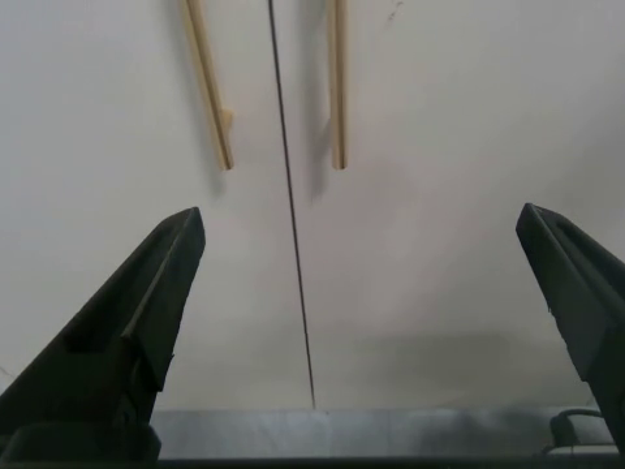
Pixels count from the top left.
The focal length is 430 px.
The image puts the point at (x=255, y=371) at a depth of 491 millimetres.
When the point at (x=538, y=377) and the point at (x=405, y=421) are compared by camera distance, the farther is the point at (x=405, y=421).
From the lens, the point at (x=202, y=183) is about 307 millimetres away.
